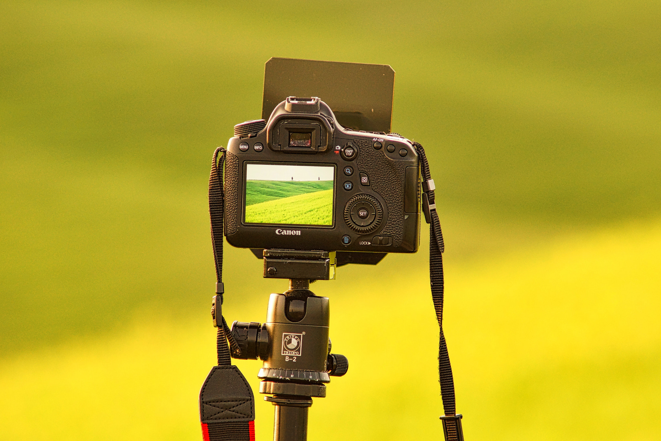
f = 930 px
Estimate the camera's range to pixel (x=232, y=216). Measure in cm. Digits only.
68.9
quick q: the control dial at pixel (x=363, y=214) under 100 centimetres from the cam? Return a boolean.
true
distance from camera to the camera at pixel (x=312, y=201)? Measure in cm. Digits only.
68.6
